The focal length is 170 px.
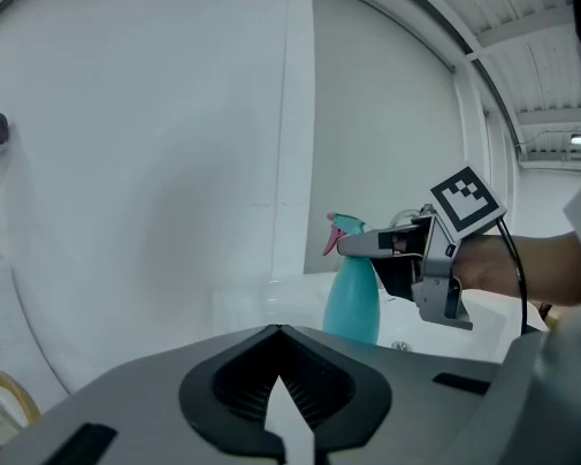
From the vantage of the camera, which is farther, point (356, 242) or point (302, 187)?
point (302, 187)

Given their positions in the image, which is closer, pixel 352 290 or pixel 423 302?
pixel 423 302

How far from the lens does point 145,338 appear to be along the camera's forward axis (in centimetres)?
36.8

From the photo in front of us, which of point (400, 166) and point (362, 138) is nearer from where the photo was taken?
point (362, 138)

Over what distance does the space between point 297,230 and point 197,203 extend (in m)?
0.269

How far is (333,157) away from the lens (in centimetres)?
65.7

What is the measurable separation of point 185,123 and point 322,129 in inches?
19.53

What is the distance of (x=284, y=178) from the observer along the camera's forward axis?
0.444 meters

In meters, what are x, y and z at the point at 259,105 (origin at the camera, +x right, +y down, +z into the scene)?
(-0.076, -0.334, 0.392)

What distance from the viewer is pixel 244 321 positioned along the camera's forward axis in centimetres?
35.1

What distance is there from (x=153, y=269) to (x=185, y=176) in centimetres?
25.1

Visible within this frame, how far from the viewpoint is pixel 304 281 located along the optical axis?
49.1cm

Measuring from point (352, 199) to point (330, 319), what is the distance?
593 millimetres

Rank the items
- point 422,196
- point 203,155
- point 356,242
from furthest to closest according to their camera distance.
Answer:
point 422,196, point 203,155, point 356,242

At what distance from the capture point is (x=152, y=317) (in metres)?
0.371

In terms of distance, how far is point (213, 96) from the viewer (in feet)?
1.149

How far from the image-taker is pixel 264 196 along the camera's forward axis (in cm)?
43.3

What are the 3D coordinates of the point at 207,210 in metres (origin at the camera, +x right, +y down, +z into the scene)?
(-0.200, -0.055, 0.391)

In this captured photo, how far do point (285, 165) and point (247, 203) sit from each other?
14.1cm

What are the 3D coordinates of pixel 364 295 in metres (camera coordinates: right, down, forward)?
(0.096, 0.080, 0.209)

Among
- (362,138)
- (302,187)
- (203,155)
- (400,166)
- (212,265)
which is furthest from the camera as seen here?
(400,166)

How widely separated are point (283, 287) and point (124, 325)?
49.3cm

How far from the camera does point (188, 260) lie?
1.281 ft
